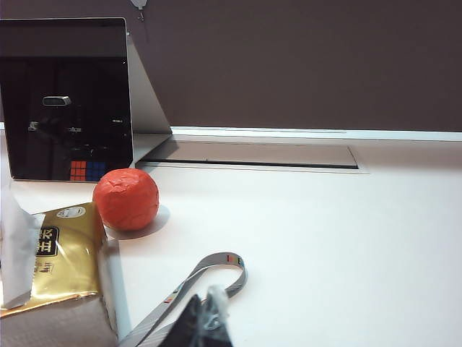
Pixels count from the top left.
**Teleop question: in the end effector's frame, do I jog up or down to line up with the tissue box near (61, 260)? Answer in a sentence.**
For pointing at the tissue box near (61, 260), the required vertical shift in the gripper's own frame is down.

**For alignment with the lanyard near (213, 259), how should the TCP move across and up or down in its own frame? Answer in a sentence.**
The sideways and vertical offset from the gripper's axis to the lanyard near (213, 259) is 1.8 centimeters to the left and 17.4 centimeters down.

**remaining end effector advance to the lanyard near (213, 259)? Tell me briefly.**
The lanyard near (213, 259): 18.1 centimeters.

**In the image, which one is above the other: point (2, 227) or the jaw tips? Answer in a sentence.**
In the image, point (2, 227) is above the jaw tips.

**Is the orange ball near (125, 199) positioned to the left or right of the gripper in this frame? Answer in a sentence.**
I'm going with left.

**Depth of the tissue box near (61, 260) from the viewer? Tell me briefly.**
Somewhere near 25.5 centimeters.

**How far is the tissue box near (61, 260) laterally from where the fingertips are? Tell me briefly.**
Something like 12.7 centimeters to the left.

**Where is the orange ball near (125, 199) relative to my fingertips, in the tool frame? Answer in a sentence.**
You'd move 11.3 centimeters to the left, 12.7 centimeters down and 22.1 centimeters forward.

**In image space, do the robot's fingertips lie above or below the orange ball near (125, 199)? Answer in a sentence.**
The robot's fingertips appear below the orange ball near (125, 199) in the image.

